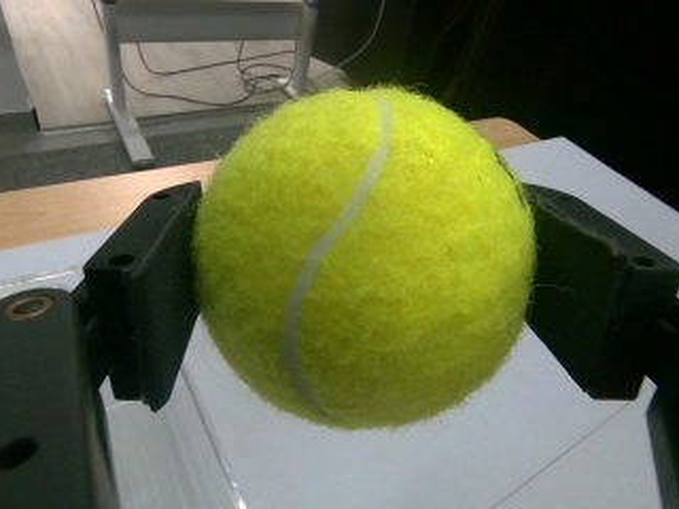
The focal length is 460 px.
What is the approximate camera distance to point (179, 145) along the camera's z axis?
168.0 centimetres

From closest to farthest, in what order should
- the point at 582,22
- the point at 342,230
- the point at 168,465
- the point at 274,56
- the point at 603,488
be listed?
1. the point at 342,230
2. the point at 168,465
3. the point at 603,488
4. the point at 582,22
5. the point at 274,56

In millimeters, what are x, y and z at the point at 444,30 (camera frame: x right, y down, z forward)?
(373, -797, 1644)

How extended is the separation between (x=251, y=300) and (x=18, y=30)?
2704mm

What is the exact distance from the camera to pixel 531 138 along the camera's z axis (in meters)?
0.690

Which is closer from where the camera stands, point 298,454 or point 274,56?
point 298,454

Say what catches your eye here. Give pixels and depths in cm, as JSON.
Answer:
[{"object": "tennis ball", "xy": [366, 255], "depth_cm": 7.4}]

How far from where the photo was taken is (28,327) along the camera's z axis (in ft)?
0.216

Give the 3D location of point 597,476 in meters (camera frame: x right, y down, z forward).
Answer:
(0.161, 0.139, 0.291)

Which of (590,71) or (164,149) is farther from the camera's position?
(164,149)

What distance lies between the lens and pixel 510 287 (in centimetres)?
8.4

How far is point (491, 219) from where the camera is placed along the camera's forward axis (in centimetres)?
8.1

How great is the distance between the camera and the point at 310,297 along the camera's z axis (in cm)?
7.7

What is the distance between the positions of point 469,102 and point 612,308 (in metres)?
1.701

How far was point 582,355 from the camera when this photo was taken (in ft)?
0.282

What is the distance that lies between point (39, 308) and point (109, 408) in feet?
0.703

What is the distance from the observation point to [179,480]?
234 mm

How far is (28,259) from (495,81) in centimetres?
158.3
